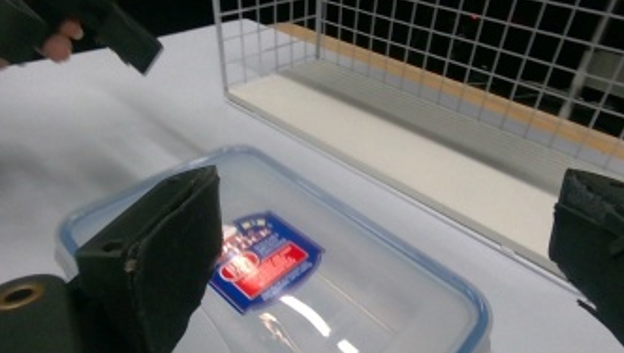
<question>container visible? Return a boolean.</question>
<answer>true</answer>
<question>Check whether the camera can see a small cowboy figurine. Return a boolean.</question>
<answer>false</answer>
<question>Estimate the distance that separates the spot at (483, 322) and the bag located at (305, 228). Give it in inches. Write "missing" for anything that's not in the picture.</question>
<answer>missing</answer>
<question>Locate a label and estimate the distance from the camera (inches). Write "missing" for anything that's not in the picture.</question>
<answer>(262, 260), 7.6 inches</answer>
